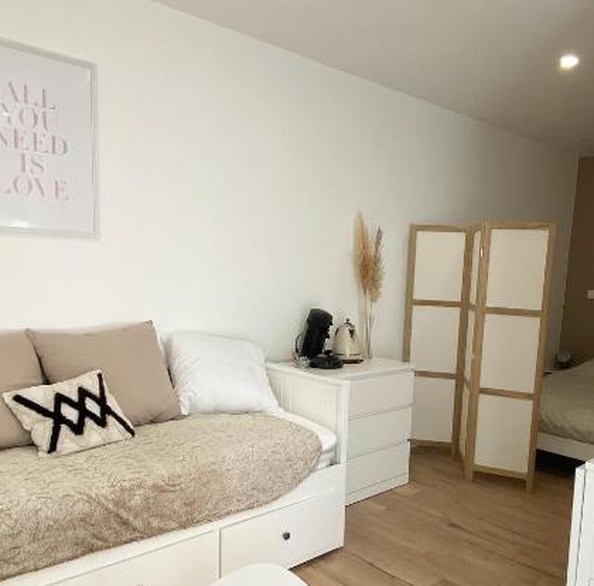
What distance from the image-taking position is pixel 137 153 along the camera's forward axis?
2.76 m

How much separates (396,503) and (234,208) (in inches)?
69.9

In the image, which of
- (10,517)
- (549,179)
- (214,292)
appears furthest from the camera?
(549,179)

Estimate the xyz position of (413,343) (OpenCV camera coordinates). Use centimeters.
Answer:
(81, 35, 387)

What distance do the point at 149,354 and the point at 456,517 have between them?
172 centimetres

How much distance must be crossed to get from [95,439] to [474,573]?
5.26ft

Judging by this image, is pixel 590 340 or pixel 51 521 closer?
pixel 51 521

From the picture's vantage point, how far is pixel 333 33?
2931 millimetres

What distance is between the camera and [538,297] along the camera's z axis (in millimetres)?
3223

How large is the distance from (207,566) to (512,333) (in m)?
2.19

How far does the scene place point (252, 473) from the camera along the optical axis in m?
2.12

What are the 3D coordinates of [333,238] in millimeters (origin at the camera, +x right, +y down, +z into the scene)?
(235, -307, 3512)

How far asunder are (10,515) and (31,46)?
176cm

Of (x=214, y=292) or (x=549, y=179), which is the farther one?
(x=549, y=179)

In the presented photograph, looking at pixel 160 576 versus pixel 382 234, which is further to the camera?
pixel 382 234

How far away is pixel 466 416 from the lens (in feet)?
11.6

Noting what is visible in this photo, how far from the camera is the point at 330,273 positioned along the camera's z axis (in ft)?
11.5

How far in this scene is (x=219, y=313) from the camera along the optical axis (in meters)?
3.05

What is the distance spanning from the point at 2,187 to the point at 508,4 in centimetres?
212

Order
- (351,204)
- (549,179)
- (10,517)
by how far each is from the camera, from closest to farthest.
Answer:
(10,517)
(351,204)
(549,179)

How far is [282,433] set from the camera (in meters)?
2.33

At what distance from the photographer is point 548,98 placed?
11.7 feet

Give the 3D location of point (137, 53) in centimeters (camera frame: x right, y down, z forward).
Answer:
(-65, -100, 275)
